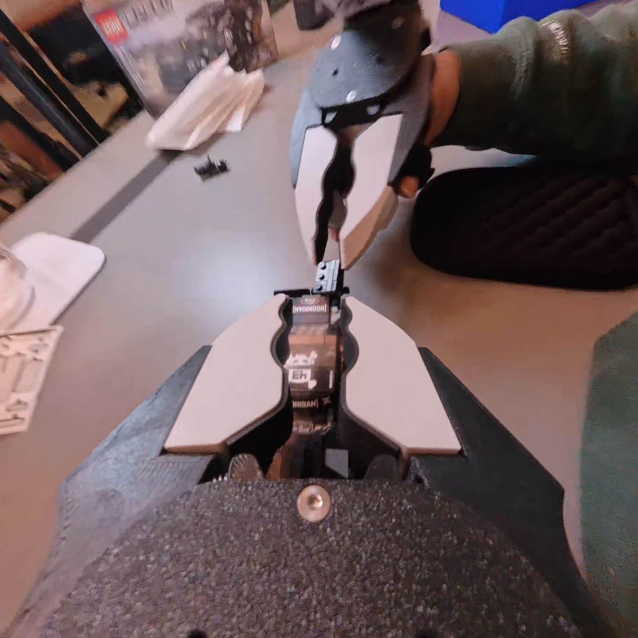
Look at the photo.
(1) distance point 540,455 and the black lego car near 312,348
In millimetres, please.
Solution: 161 mm
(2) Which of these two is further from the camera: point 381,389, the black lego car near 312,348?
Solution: The black lego car near 312,348
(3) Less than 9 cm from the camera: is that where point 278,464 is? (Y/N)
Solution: N
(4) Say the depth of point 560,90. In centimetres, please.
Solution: 20.3 cm
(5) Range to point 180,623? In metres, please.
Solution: 0.036 m
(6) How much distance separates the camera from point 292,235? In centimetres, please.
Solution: 29.9 cm
